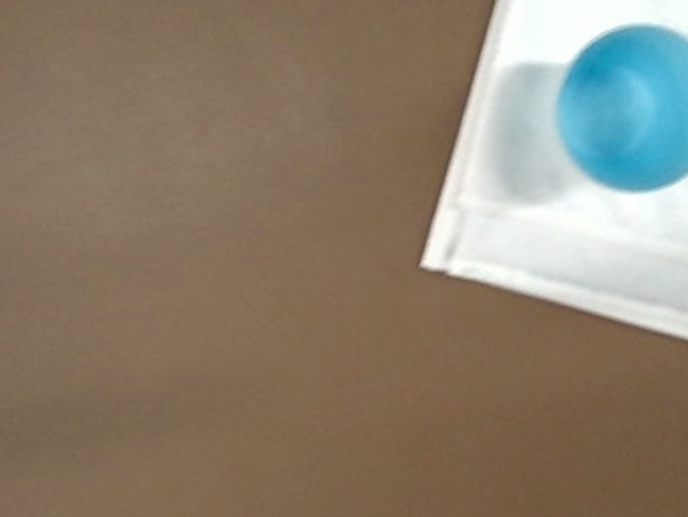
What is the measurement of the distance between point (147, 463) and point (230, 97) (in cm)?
22.7

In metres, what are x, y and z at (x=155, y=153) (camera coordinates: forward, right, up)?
(0.464, -0.105, 0.059)

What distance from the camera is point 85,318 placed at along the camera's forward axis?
48.6 cm

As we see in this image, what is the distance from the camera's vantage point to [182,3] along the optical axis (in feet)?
1.469

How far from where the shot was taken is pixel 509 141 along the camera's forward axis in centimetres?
42.8

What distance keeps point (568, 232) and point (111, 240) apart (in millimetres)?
264

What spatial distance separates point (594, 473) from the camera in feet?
1.499

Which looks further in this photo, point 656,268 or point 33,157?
point 33,157

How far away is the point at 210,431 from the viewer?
48.7 cm

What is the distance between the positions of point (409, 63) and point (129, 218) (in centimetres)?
18.4

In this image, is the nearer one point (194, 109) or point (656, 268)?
point (656, 268)

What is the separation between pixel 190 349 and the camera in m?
0.480

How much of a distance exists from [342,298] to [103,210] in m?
0.146

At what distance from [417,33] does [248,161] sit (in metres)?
0.120

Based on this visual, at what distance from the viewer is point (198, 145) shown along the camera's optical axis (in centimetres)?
46.0

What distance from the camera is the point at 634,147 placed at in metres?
0.350

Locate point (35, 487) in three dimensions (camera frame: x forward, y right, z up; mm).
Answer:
(510, -189, -142)

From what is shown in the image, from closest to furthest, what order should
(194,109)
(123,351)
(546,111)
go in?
(546,111), (194,109), (123,351)

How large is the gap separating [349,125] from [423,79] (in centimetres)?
4.9

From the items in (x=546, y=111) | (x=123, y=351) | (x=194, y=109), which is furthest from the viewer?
(x=123, y=351)

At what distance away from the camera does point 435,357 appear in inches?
18.08

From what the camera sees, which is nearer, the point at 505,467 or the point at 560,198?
the point at 560,198

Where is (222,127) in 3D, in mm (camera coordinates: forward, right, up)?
(456, -67, 73)
